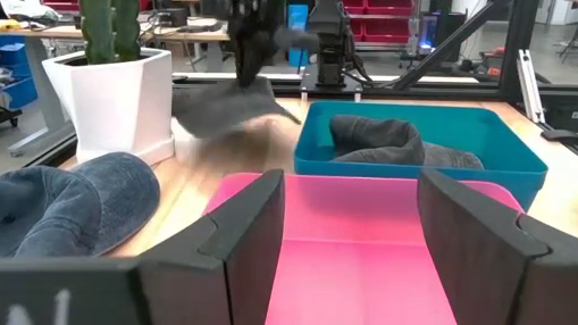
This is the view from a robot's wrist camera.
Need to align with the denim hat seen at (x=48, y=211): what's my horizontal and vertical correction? left 240mm, down 119mm
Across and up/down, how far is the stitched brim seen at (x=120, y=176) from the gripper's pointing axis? left 224mm, down 131mm
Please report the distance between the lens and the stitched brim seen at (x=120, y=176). around 391mm
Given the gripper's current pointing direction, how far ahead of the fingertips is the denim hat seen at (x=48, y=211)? around 166mm
